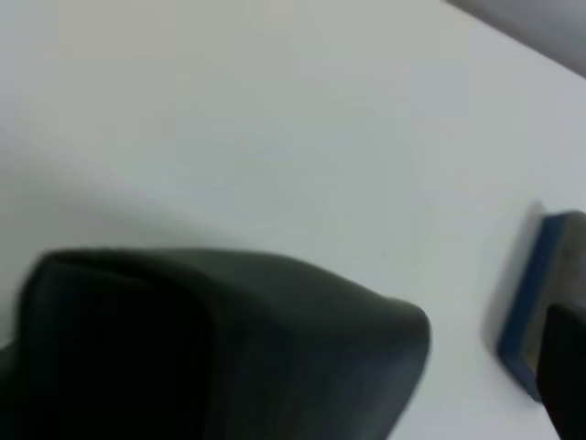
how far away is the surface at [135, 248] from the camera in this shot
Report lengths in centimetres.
18.2
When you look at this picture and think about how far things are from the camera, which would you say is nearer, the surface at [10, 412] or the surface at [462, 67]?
surface at [10, 412]
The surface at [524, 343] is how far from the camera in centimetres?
30.3
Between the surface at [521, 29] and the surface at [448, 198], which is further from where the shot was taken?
surface at [521, 29]
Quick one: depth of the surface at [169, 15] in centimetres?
21.0
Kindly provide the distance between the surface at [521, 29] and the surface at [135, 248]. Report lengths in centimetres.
37.0
